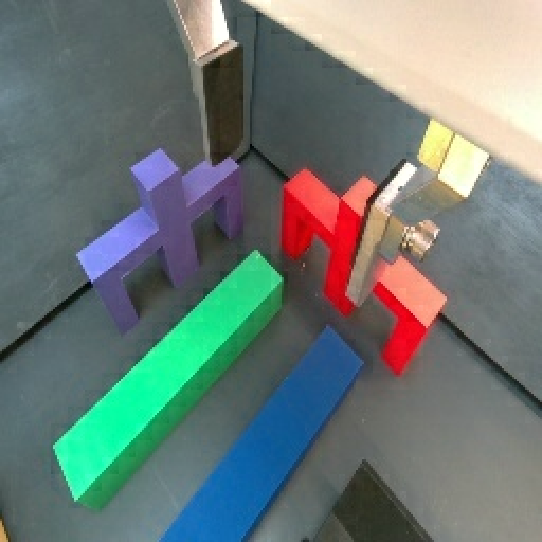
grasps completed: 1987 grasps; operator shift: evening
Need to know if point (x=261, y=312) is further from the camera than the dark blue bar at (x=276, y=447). yes
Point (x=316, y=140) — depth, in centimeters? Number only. 37.3
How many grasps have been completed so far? 1987 grasps
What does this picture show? It shows purple, red, green and blue blocks in a dark grey corner, with gripper parts reaching in from above.
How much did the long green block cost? The photo doesn't show what the green block cost, so I can't tell.
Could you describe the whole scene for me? Several brightly coloured blocks sit on a dark grey surface with dark grey walls behind them. A purple and a red branching shape stand near the walls, with a long green bar and a long blue bar in front of them. Parts of a gripper reach in from the top, and a pale surface covers the upper right corner.
